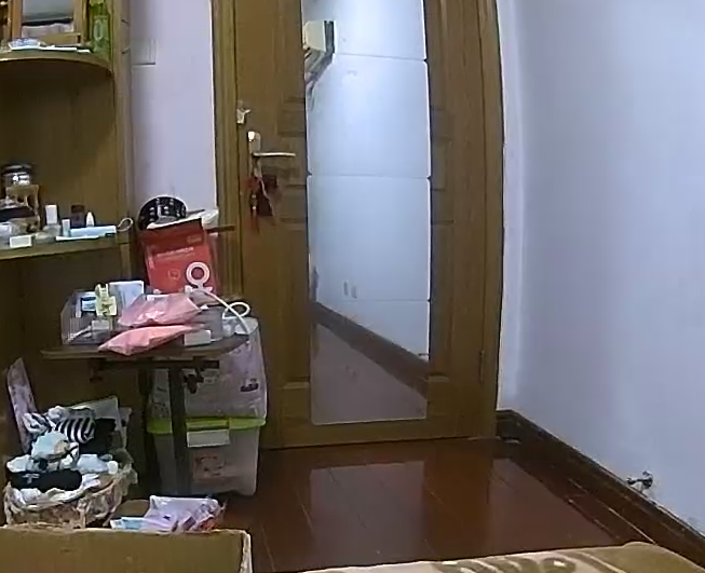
nearer the camera? the spot at (676,241) or the spot at (266,251)
Answer in a sentence. Depth-wise, of the spot at (676,241) and the spot at (266,251), the nearer is the spot at (676,241).
Give me the range from the camera to the spot at (459,118). [feet] Answer in a sentence. From the lens, the spot at (459,118) is about 7.0 ft away.
Work out whether the spot at (136,445) or the spot at (438,265) is the more distant one. Answer in a sentence. Out of the spot at (136,445) and the spot at (438,265), the one further from the camera is the spot at (438,265).
In three-dimensional space, how far apart are the spot at (2,329) and the spot at (136,445)? [feet] Reply in plain English. Straight-line distance, the spot at (2,329) to the spot at (136,445): 1.5 ft.
Does the spot at (339,468) or the spot at (2,329) sit farther from the camera? Answer in a sentence. Given the spot at (339,468) and the spot at (2,329), the farther one from the lens is the spot at (339,468).
